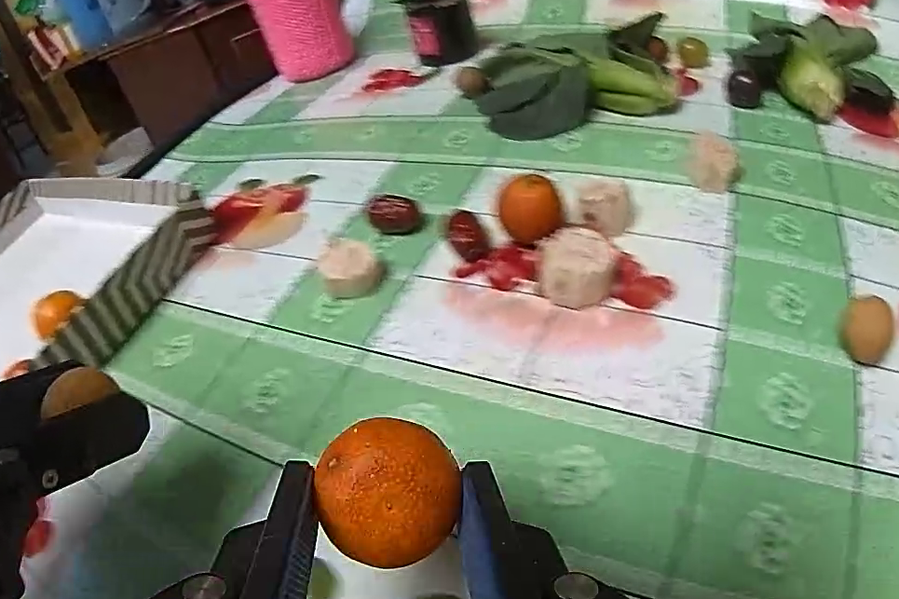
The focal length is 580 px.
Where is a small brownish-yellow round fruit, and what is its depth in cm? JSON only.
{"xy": [384, 482], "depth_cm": 10.7}
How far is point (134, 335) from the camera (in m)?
0.292
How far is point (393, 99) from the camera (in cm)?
41.4
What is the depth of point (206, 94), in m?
1.456
